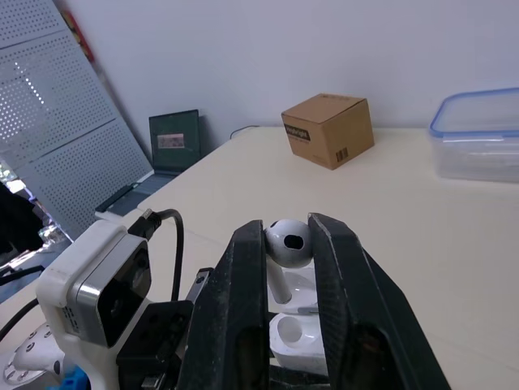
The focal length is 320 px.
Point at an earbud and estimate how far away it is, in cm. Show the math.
Pixel: (289, 241)
Opposite edges: (288, 219), (288, 267)
Apparent size = 267 − 219 = 48 px
Physical size ≈ 1.5 cm
Depth = focal length × physical size ÷ apparent size = 320 × 1.5 ÷ 48 = 10.0 cm
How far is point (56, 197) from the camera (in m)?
1.250
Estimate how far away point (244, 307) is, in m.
0.062
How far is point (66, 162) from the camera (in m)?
1.254
